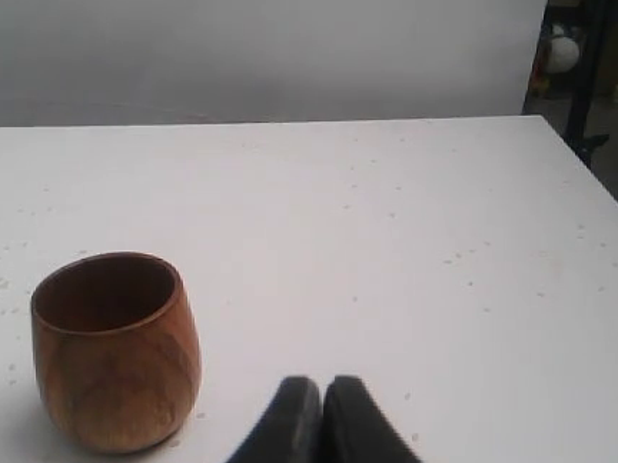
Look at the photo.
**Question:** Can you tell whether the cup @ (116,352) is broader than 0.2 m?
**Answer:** No.

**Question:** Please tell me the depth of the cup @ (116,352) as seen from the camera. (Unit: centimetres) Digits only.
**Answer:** 30.9

